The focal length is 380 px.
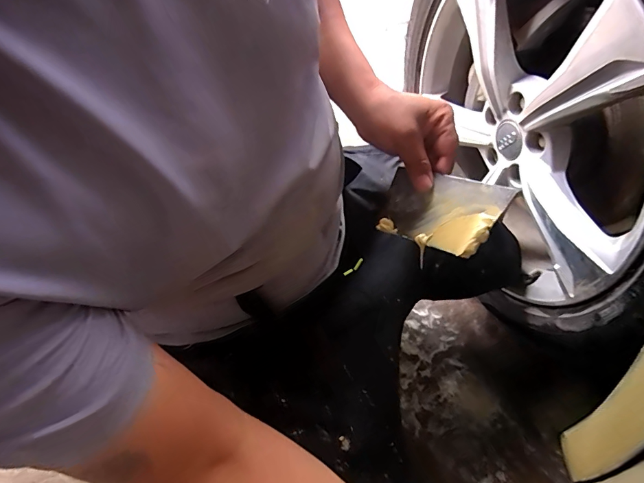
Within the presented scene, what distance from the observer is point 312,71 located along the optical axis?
34.2 centimetres

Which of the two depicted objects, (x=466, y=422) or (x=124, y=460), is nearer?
(x=124, y=460)

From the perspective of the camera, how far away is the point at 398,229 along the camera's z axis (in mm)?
413

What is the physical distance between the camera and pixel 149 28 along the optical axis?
0.643 feet

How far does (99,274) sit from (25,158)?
0.221ft

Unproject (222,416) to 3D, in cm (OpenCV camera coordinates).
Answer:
(-8.0, 14.1, 30.8)

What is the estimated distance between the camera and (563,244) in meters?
0.504

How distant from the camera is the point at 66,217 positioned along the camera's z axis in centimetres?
18.0

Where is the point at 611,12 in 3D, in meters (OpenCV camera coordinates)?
(0.278, -0.220, 0.369)

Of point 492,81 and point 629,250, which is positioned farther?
point 492,81

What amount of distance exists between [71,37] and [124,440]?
0.214 metres

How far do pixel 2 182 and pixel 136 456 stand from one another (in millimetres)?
174

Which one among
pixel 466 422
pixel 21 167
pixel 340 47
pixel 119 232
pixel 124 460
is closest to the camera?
pixel 21 167

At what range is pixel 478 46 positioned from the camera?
0.564 metres

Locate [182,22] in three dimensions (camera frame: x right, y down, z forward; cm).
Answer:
(-7.7, -12.0, 21.1)

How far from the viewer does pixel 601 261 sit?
457 mm

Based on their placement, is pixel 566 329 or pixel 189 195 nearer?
pixel 189 195

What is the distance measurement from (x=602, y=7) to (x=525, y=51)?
0.210m

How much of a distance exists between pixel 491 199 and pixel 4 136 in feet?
1.154

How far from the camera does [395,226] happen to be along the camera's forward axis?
41.5 centimetres

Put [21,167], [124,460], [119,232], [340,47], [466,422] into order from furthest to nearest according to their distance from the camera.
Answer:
[466,422], [340,47], [124,460], [119,232], [21,167]

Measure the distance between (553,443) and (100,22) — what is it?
82.0 cm

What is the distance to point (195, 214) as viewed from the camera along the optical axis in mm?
245
